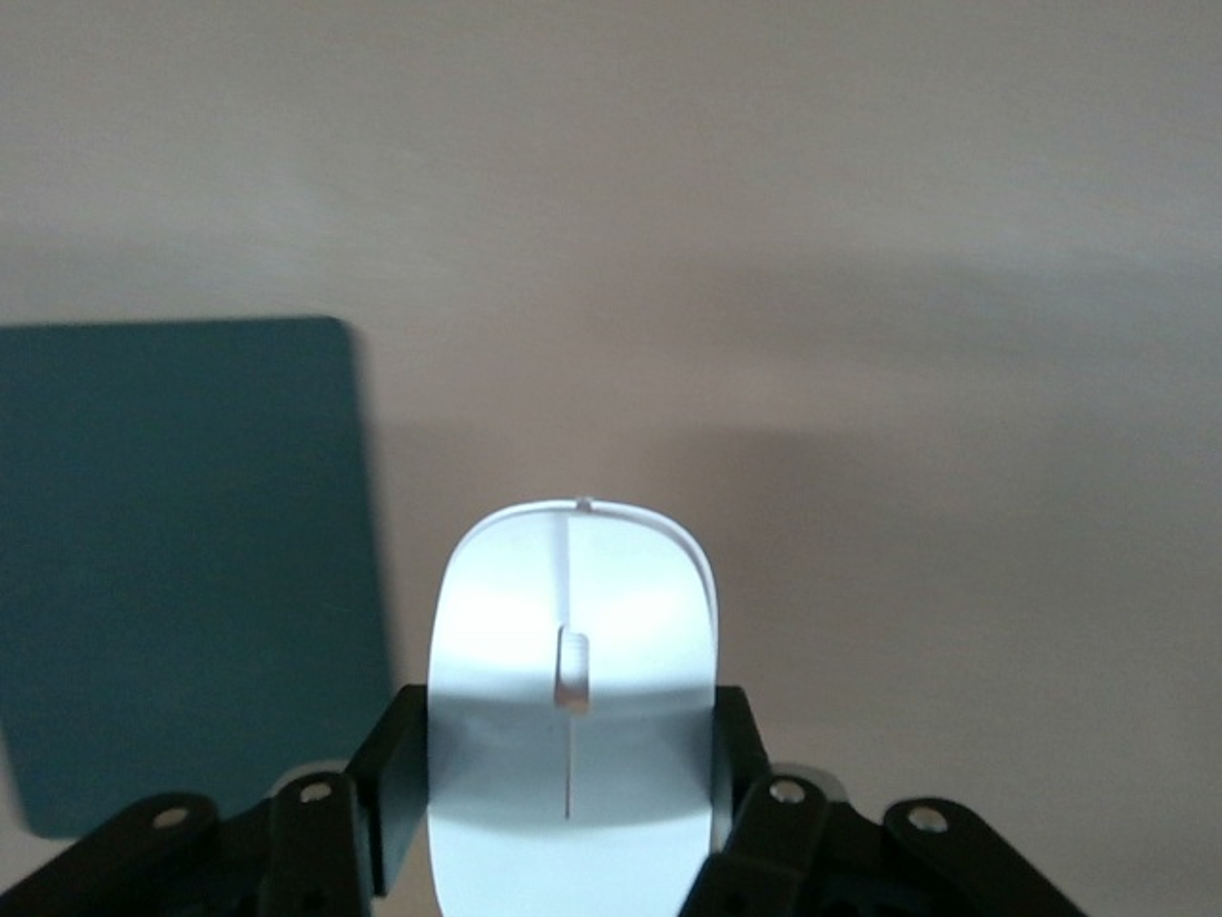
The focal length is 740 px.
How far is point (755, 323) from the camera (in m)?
0.25
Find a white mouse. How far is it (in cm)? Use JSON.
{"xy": [575, 631], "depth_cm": 14.1}
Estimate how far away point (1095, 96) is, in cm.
23.2
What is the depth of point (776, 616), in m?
0.28
